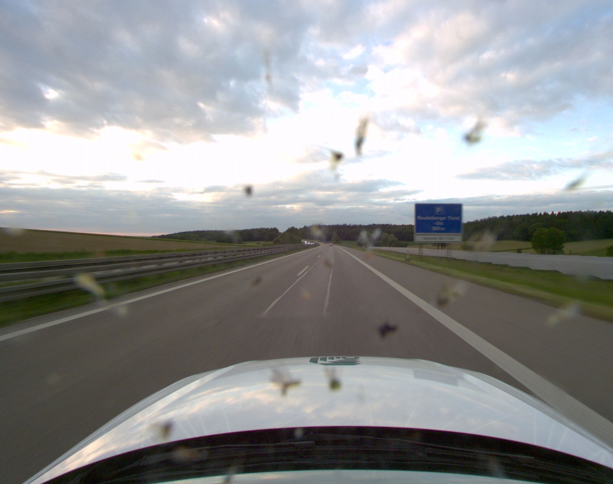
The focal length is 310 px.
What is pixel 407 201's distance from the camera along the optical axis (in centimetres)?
2498

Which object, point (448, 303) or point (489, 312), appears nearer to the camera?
point (489, 312)

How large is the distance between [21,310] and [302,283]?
7.50 meters

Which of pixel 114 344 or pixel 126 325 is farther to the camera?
pixel 126 325

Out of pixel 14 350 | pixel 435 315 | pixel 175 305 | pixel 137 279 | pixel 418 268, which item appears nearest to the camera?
pixel 14 350

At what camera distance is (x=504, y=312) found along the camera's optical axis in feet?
19.8

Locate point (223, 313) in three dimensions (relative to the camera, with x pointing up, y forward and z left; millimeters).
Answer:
(-1546, 6852, 1782)

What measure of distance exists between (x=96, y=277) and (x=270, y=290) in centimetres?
505

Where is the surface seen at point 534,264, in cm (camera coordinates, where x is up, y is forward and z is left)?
(-555, 7347, -5840)

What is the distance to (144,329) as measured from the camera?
5.76 meters

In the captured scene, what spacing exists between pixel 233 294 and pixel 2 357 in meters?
5.31

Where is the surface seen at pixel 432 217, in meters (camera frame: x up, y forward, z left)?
(2.06, 24.73, -10.56)

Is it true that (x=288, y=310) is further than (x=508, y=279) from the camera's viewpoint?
No

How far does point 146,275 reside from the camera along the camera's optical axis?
11.8m

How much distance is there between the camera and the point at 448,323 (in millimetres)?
5469

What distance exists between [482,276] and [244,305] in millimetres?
9605

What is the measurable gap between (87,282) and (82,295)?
0.38m

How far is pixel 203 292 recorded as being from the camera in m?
10.1

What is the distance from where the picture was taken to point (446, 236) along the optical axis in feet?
80.7

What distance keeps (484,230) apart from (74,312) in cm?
2557

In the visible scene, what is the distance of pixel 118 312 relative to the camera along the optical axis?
24.4 feet

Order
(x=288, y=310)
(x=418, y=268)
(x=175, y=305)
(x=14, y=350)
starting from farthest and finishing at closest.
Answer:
1. (x=418, y=268)
2. (x=175, y=305)
3. (x=288, y=310)
4. (x=14, y=350)

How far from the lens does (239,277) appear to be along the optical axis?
46.7ft
